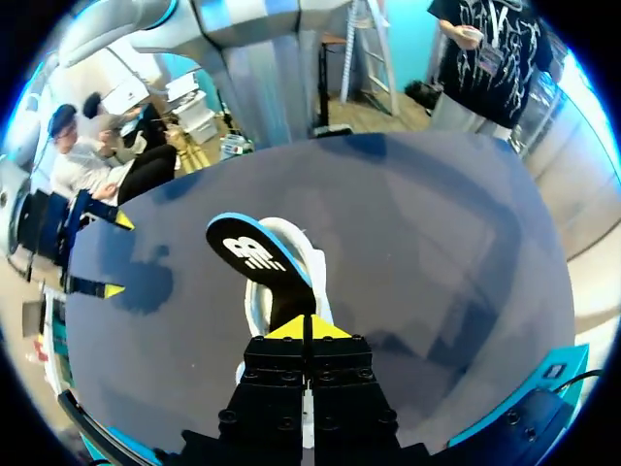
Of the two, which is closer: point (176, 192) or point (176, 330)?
point (176, 330)

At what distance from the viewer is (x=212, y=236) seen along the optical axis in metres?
0.153

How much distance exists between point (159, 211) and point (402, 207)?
1.646 ft

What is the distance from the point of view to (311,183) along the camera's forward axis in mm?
359

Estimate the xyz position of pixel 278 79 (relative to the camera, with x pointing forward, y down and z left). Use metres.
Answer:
(0.475, -0.473, 0.090)

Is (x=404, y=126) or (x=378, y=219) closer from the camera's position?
(x=378, y=219)

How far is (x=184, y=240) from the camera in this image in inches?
13.21

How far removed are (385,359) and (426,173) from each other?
347 mm

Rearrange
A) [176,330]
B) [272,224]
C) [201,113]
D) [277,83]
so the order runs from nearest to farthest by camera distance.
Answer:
[272,224] → [176,330] → [277,83] → [201,113]

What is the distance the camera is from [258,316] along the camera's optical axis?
7.88 inches

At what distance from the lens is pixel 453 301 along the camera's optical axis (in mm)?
250

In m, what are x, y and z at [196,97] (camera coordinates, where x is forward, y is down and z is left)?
(1.281, -1.220, 0.982)

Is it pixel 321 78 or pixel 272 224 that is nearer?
pixel 272 224

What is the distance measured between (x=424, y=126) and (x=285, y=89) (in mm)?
1647

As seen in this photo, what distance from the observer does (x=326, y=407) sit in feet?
0.160

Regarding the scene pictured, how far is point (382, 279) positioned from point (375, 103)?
2110mm

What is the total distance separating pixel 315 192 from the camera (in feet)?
1.148

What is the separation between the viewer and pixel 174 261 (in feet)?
1.048

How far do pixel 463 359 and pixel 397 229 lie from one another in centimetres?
24.7

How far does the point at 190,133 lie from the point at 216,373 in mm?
1979

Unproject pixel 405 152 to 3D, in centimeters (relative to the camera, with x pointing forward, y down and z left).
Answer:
(37.9, -18.1, -20.5)

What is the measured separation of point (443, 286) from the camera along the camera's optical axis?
0.861 feet

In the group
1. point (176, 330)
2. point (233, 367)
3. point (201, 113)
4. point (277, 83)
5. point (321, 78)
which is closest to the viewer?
point (233, 367)
